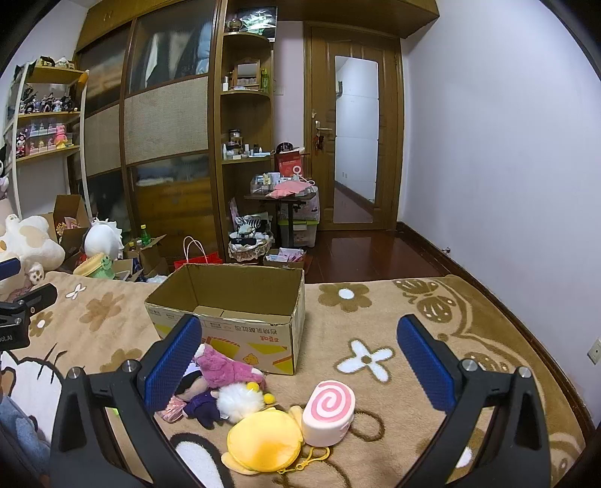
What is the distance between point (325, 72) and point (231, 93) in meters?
0.970

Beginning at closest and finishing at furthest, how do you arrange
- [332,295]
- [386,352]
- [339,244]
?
[386,352], [332,295], [339,244]

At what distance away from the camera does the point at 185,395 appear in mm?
238

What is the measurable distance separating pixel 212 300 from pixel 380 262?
4.628 feet

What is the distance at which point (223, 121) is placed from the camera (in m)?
1.219

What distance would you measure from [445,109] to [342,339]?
1753mm

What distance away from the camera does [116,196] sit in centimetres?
135.4

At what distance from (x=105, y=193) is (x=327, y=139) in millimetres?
1908

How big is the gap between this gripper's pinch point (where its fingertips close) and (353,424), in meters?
0.224

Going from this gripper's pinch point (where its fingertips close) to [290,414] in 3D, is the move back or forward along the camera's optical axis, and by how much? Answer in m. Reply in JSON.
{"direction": "forward", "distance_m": 0.100}

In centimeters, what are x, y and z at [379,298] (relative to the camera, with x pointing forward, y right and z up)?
(48.1, 17.6, -10.8)

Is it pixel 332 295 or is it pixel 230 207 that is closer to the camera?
pixel 332 295

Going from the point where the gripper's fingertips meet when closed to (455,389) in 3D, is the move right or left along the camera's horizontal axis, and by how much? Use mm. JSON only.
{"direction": "right", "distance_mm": 51}

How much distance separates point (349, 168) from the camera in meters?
1.959

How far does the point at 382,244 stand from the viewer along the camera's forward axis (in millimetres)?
1926

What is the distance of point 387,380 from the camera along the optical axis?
289mm

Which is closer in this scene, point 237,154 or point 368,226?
point 237,154

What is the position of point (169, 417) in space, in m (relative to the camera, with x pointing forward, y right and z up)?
(0.221, -0.182, -0.234)

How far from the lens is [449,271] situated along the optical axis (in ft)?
4.660

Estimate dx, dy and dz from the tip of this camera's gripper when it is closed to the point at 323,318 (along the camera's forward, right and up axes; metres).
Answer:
(0.307, 0.046, -0.097)

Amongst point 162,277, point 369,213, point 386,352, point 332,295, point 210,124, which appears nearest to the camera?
point 386,352

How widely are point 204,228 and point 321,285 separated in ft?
3.945

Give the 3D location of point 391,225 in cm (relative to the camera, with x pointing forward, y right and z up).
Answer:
(219.4, 91.8, 23.8)

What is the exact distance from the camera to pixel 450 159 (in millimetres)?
1306

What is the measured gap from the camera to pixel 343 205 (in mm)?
2106

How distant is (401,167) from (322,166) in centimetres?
76.4
